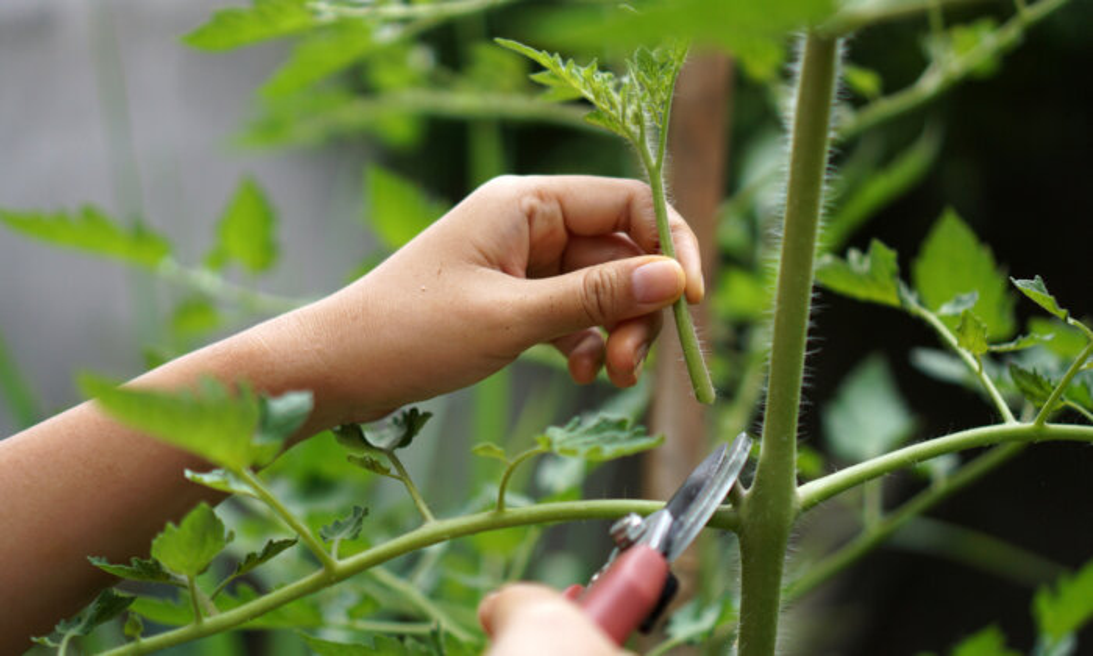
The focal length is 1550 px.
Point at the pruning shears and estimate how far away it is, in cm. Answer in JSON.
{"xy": [658, 547], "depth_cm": 59.5}
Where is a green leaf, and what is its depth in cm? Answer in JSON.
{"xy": [188, 417], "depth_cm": 49.5}
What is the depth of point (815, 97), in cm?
56.5
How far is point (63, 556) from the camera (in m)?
0.64
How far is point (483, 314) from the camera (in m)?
0.66
